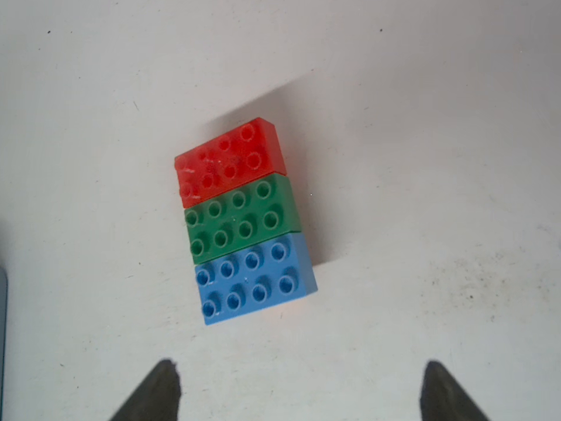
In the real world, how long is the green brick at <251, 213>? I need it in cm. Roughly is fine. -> 7cm
